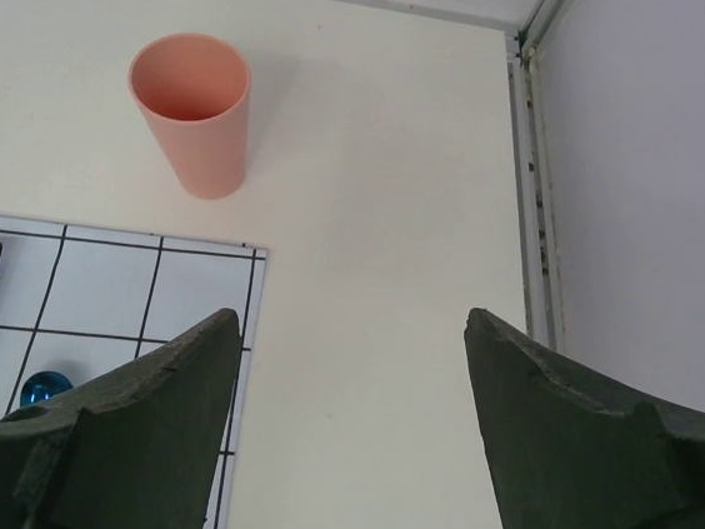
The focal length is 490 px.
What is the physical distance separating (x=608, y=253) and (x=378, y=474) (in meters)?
0.302

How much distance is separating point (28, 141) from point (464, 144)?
438mm

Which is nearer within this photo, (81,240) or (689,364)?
(689,364)

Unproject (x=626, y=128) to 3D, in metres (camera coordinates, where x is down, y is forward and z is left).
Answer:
(-0.131, 0.461, -0.263)

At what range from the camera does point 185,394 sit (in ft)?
0.332

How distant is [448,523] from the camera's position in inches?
15.07

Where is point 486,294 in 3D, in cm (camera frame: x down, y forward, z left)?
(2.9, 46.7, -12.9)

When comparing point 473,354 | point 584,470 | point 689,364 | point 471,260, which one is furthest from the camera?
point 471,260

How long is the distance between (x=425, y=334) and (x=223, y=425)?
1.077ft

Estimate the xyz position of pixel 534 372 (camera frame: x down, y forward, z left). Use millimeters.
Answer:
(21, 94, -35)

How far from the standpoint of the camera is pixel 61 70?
1.637 ft

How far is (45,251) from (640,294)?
0.518 meters

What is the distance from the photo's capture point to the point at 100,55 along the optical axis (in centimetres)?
51.4

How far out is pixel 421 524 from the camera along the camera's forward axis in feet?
1.246

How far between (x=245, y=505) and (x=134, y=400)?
330 mm

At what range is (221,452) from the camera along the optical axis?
14.91 inches

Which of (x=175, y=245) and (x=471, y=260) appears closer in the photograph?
(x=175, y=245)

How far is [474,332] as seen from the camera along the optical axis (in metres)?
0.137

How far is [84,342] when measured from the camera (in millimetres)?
396

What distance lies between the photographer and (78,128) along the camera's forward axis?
0.475 metres

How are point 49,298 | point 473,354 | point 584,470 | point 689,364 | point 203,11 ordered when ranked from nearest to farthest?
1. point 584,470
2. point 473,354
3. point 689,364
4. point 49,298
5. point 203,11

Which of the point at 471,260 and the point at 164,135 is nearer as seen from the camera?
the point at 164,135

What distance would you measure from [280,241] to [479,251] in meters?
0.196
